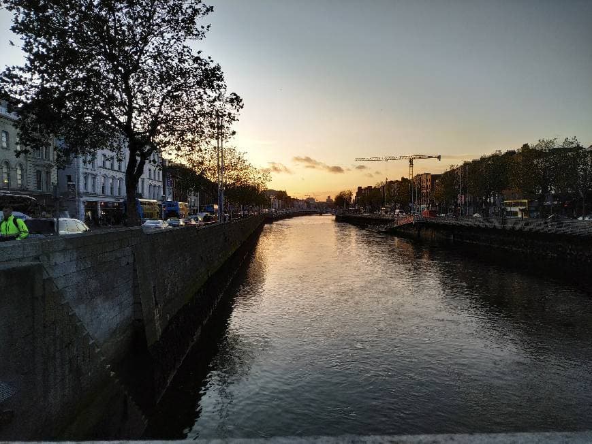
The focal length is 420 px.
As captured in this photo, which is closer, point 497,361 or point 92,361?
point 92,361

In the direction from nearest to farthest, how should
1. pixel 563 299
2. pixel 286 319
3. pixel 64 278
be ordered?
pixel 64 278 < pixel 286 319 < pixel 563 299

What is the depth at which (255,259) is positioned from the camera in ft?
148

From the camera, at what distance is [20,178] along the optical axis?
4950 centimetres

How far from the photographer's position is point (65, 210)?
4107 cm

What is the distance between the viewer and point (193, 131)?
880 inches

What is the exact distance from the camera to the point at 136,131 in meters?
21.7

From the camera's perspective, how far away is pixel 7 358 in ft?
19.7

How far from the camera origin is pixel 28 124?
1936cm

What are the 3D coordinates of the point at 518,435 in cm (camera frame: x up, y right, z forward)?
(-132, 138, 262)

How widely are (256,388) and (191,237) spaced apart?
38.6ft

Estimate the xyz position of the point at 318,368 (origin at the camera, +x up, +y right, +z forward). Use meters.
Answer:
(-4.93, 0.75, 14.16)

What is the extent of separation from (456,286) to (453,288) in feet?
3.18

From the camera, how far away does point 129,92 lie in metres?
20.1

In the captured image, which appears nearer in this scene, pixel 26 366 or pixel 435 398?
pixel 26 366

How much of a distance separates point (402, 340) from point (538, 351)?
5003 mm

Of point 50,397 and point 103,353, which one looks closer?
point 50,397

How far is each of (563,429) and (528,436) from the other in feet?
32.3

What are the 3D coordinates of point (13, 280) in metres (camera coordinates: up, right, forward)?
(-0.88, -4.22, 6.31)

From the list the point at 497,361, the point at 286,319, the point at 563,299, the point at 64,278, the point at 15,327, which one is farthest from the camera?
the point at 563,299

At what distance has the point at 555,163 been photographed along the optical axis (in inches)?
2573

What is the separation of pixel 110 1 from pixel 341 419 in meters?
18.8

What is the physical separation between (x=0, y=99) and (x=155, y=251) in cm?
1078
